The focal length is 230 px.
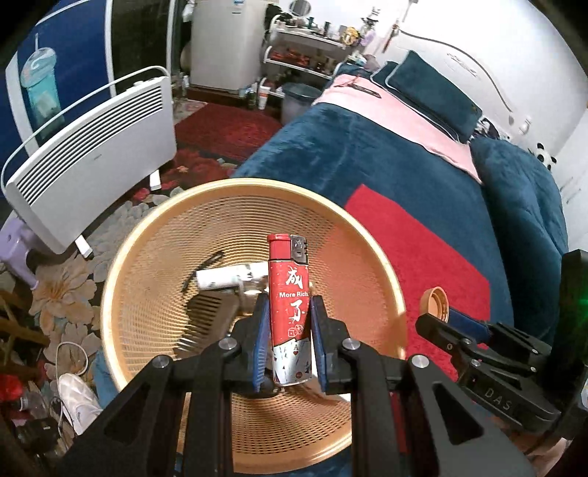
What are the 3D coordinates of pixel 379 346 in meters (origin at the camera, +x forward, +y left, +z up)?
(0.194, -0.085, -0.100)

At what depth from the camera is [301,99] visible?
3.765 ft

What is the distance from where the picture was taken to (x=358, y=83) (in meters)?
0.936

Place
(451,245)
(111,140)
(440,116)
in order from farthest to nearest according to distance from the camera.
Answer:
(440,116)
(111,140)
(451,245)

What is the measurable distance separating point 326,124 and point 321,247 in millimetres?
478

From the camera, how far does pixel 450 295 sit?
14.43 inches

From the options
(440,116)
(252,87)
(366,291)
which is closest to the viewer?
(366,291)

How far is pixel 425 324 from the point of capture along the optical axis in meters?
0.144

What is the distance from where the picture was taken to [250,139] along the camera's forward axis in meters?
1.223

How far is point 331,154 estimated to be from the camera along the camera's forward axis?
0.484m

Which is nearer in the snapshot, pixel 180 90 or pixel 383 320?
pixel 383 320

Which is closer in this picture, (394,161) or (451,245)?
(451,245)

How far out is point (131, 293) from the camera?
6.37 inches

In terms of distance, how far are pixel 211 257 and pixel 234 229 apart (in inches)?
1.80

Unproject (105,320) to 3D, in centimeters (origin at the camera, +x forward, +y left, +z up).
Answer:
(12.4, 14.7, -5.9)

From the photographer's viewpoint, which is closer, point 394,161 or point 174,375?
point 174,375

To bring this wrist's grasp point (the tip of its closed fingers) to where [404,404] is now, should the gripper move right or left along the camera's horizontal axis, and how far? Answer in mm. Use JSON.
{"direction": "right", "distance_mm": 38}

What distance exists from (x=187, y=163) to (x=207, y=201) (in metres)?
0.995

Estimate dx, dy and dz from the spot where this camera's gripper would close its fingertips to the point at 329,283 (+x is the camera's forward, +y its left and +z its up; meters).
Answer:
(0.137, -0.044, -0.011)

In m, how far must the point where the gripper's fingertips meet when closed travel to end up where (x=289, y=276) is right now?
0.027

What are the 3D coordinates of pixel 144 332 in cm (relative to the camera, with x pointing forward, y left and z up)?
(16.8, 14.0, -8.3)

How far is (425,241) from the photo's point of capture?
420 mm

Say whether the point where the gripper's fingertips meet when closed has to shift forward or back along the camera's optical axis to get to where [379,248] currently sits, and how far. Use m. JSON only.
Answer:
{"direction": "forward", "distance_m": 0.094}

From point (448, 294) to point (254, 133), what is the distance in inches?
51.69

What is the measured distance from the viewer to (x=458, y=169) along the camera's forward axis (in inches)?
29.46

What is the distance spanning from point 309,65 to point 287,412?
168.6 cm

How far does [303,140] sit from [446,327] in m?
0.487
